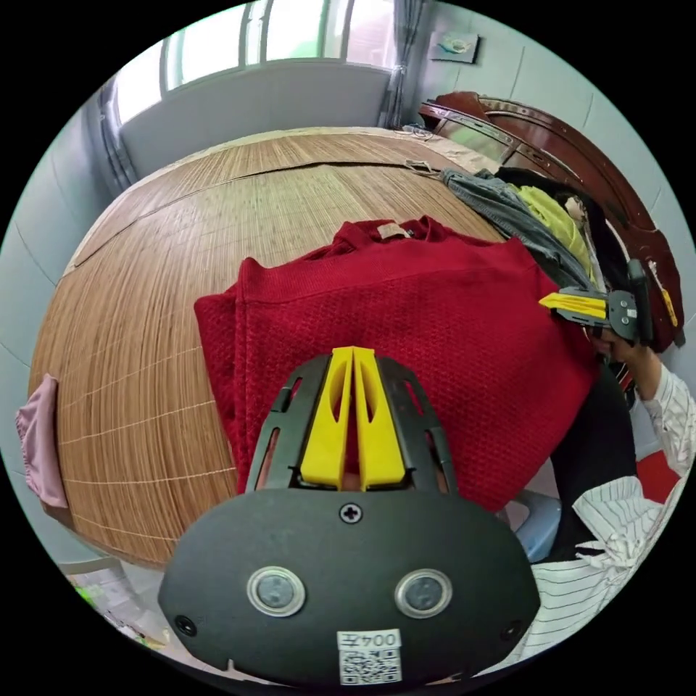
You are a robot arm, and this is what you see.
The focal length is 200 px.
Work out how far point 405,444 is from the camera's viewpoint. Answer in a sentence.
It's 7.1 cm away.

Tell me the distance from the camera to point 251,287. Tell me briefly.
21.7 cm.

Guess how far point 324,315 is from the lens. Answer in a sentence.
The camera is 20.9 cm from point 324,315.

